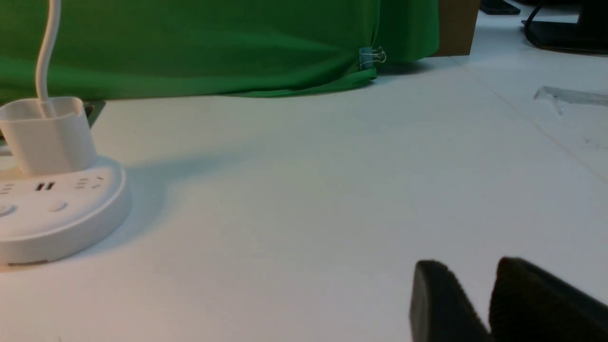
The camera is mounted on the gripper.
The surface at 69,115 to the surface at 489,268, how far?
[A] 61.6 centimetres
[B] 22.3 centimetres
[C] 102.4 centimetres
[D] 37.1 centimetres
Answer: D
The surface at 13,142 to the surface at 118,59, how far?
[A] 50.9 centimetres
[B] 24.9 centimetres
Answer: B
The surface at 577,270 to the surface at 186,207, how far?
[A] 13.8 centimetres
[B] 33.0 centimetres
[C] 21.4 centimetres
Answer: B
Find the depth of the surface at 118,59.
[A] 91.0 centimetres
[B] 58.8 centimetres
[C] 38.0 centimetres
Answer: B
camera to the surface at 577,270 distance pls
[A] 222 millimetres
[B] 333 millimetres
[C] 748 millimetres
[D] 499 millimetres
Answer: B
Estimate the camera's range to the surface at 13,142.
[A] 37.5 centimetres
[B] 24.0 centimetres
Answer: A
